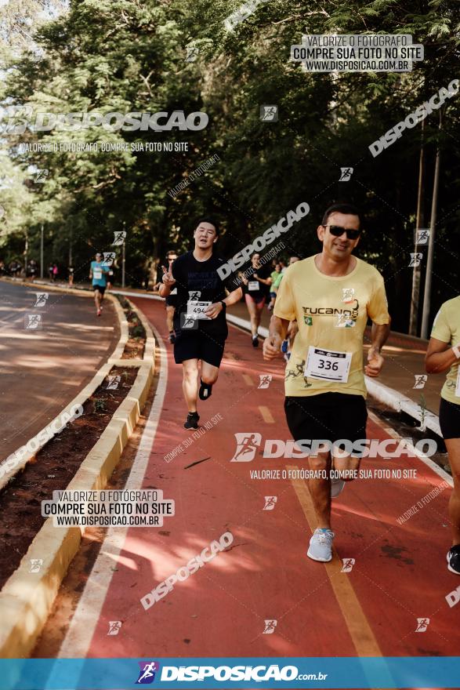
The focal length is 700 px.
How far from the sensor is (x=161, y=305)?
33188 millimetres

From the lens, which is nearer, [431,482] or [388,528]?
[388,528]

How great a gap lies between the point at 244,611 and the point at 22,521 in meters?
1.89

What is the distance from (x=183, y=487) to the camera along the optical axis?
6.04 m

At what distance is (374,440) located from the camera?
26.5 ft

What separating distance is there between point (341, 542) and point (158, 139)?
3374cm

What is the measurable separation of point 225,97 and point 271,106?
9.94 metres

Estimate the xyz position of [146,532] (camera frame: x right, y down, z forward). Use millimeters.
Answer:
(-600, 1356, 5043)

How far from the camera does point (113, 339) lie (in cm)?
1698

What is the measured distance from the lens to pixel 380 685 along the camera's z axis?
3.34 metres

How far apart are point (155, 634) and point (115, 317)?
20177mm

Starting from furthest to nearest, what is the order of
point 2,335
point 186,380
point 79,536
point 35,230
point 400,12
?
point 35,230, point 2,335, point 400,12, point 186,380, point 79,536

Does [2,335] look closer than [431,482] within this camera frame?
No

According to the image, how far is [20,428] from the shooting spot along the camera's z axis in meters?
7.80

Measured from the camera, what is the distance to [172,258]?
13133 mm

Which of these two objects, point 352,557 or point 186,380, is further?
point 186,380

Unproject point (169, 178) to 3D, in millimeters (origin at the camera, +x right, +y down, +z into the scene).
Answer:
(-3213, -8866, 37156)

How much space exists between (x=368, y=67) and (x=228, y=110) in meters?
18.8

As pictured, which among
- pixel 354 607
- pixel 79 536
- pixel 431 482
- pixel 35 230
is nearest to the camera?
pixel 354 607

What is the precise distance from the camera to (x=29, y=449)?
6.63m

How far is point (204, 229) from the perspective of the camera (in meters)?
7.23

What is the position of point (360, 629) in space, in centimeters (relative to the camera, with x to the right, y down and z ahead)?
(71, 155, 381)

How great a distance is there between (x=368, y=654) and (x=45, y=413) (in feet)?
19.4
